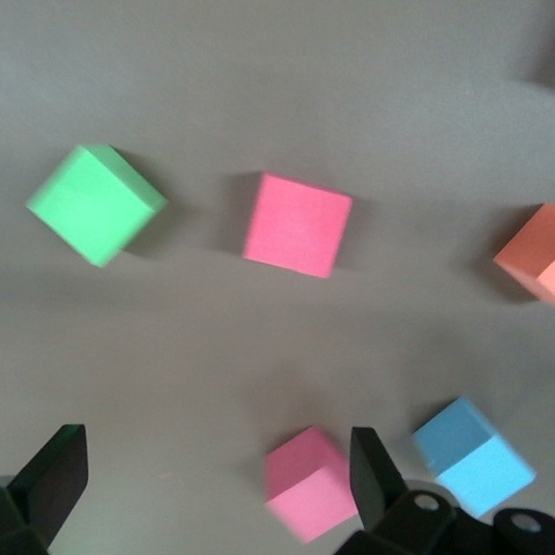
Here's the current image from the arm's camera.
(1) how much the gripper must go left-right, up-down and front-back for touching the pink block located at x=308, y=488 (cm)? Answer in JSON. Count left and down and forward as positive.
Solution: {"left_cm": -6.3, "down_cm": 13.3, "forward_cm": 20.8}
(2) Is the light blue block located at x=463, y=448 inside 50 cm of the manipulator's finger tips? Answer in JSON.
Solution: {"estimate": true}
